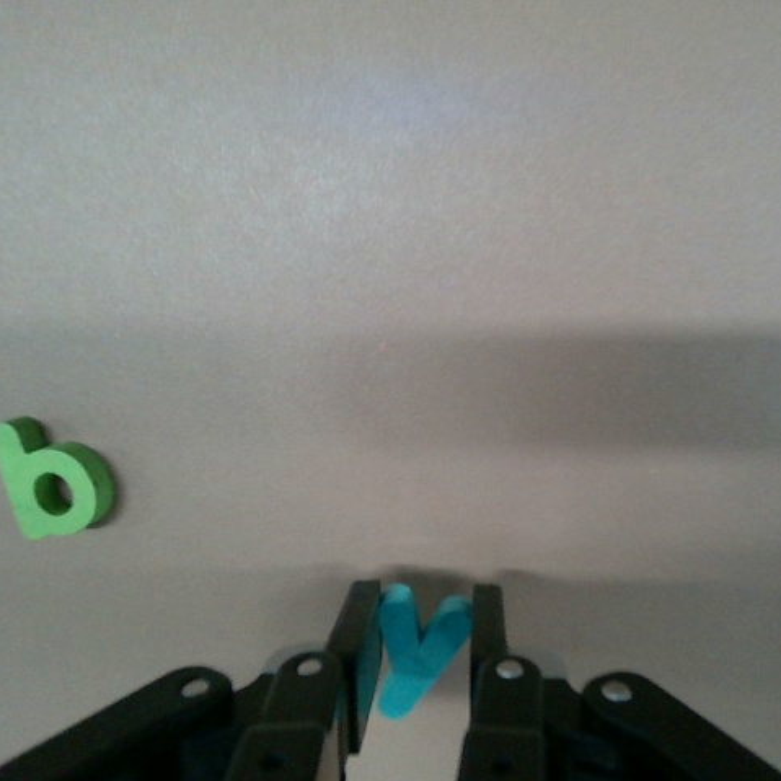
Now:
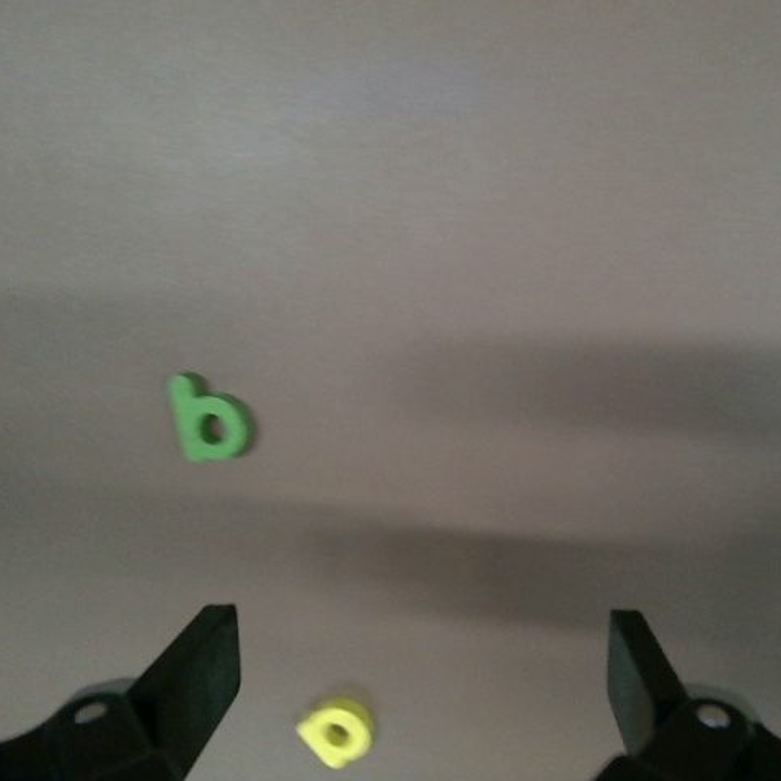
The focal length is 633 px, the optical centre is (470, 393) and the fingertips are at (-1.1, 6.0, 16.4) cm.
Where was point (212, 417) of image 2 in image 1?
[54, 477]
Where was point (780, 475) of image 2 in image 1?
out of view
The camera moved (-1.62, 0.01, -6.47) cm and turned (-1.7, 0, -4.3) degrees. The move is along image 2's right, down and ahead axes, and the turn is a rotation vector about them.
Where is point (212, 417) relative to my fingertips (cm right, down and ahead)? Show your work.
Same point in image 1: (54, 477)
Lens distortion: small
Without the rotation = (54, 477) rotated by (1.7, 0, 4.3) degrees = (51, 427)
Disparity in x = 51 - 212 = -161 px
Pixels from centre = 51 - 470 = -419 px
Depth = (focal length * move right - pixels from centre * move ahead) / disparity = (633 * (-1.62) - (-419) * (-6.47)) / (-161) = (-1025.46 - 2710.93) / (-161) = -3736.39 / (-161) = 23.2 cm
Right of the camera = (x - centre x) * depth / focal length = (212 - 470) * 23.2 / 633 = -9.5 cm
Down from the camera = (y - centre y) * depth / focal length = (417 - 393) * 23.2 / 633 = 0.9 cm
From the fingertips = (right, down, depth) - fingertips = (-9.5, 0.9, 23.2) - (-1.1, 6.0, 16.4) = (-8.4, -5.1, 6.8) cm
Is that point where the fingertips would close? no
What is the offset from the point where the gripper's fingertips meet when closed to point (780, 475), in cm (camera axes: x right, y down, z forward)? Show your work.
Same point in image 1: out of view, so can't triangulate
Depth by eye: about 22.6 cm
Right of the camera = (x - centre x) * depth / focal length = (780 - 470) * 22.6 / 633 = 11.1 cm
Down from the camera = (y - centre y) * depth / focal length = (475 - 393) * 22.6 / 633 = 2.9 cm
From the fingertips = (right, down, depth) - fingertips = (11.1, 2.9, 22.6) - (-1.1, 6.0, 16.4) = (12.2, -3.1, 6.2) cm
Is that point where the fingertips would close? no
